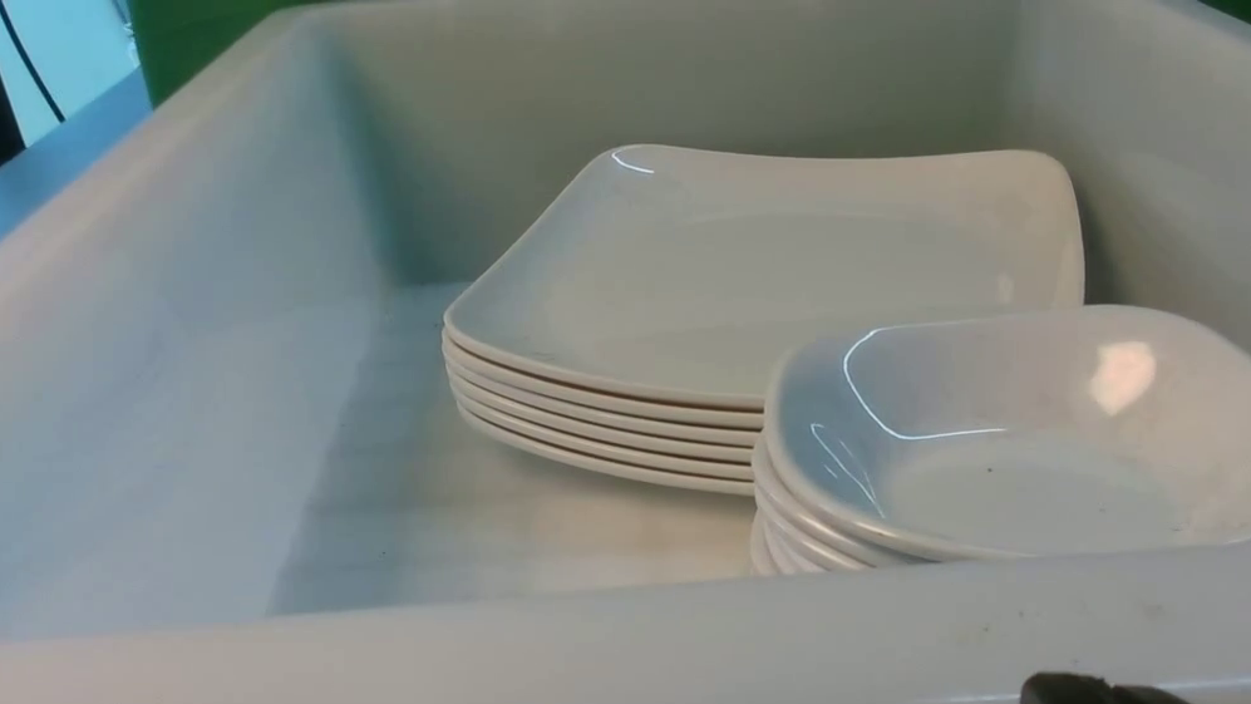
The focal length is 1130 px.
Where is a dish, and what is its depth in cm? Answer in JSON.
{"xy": [700, 259], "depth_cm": 50.3}
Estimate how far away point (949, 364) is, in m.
0.308
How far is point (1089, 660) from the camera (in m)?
0.139
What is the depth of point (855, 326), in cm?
45.0
